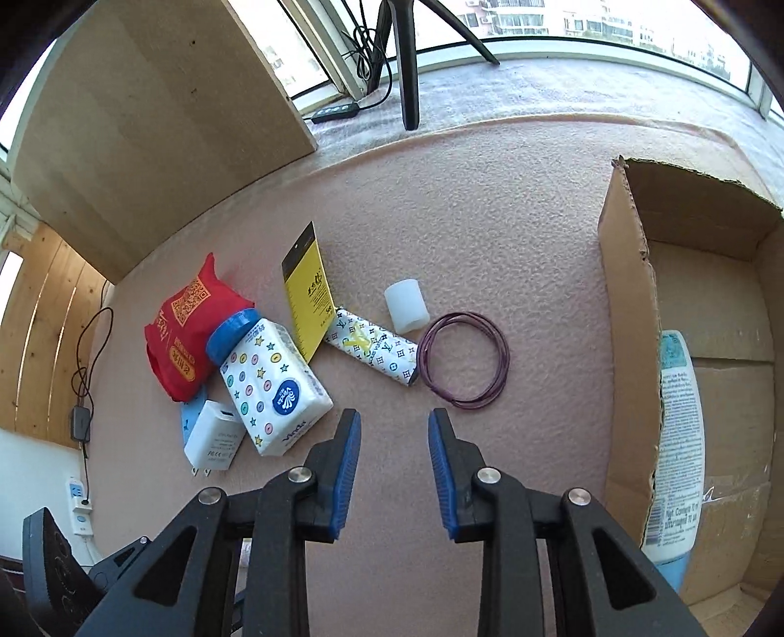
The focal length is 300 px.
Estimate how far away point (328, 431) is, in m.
0.179
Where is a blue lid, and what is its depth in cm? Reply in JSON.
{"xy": [230, 332], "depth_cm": 18.1}
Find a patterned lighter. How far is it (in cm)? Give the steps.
Location: (387, 352)
Edge pixels: (366, 363), (384, 329)
Apparent size = sqrt((384 - 366)**2 + (363 - 329)**2) = 38 px
Real size ~ 2.2 cm
Distance = focal length * real size / apparent size = 300 * 2.2 / 38 = 17.4 cm
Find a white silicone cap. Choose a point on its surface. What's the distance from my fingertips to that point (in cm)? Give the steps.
Where the fingertips would meet: at (396, 423), depth ~ 12.9 cm
White silicone cap: at (409, 315), depth ~ 17.3 cm
Forward = object depth - fingertip depth = 17.3 - 12.9 = 4.4 cm
Right of the fingertips ~ 0.8 cm
Down from the fingertips ~ -5.1 cm
Distance = sqrt(forward**2 + right**2 + down**2) = sqrt(4.4**2 + 0.8**2 + (-5.1)**2) = 6.8 cm
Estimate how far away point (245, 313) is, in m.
0.188
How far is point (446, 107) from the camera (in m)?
0.247
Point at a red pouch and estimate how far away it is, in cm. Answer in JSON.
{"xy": [189, 317], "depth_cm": 19.7}
